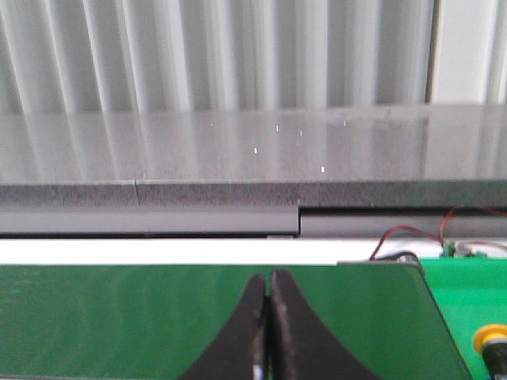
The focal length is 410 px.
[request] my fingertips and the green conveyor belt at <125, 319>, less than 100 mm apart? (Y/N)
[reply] N
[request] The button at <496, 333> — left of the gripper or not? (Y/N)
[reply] N
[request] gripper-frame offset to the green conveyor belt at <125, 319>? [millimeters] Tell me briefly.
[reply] You'd move 117 mm left, 142 mm down and 178 mm forward.
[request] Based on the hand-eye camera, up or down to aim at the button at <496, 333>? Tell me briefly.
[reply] The gripper should go down.
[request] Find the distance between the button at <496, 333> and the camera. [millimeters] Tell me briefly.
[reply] Approximately 354 mm.
